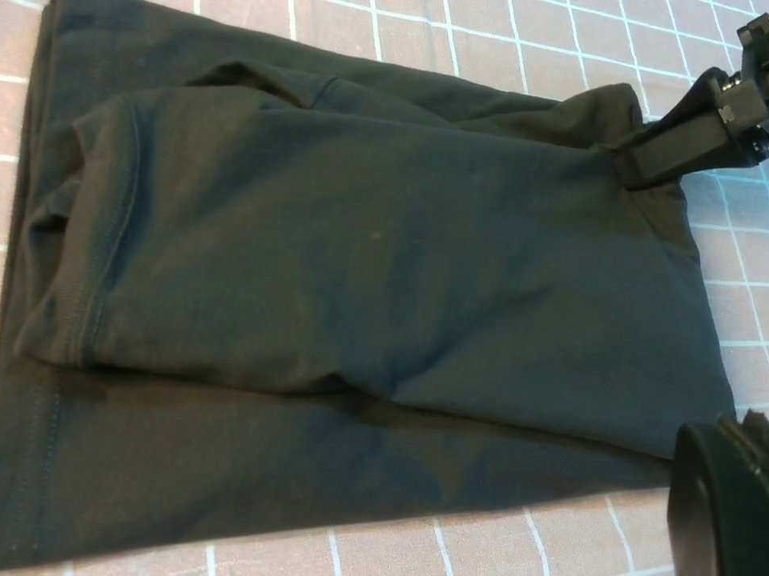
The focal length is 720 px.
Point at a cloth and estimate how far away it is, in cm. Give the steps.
Location: (356, 321)
Endpoints: (4, 278), (727, 383)
Span in the image = √((727 − 4)² + (383 − 278)²) = 731 px
Real span ≈ 35.3 cm
Depth = focal length × real span / span in the image = 720 × 35.3 / 731 = 34.8 cm
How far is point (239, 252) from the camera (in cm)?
31.9
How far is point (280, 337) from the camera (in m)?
0.311
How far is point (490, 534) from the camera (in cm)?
33.2
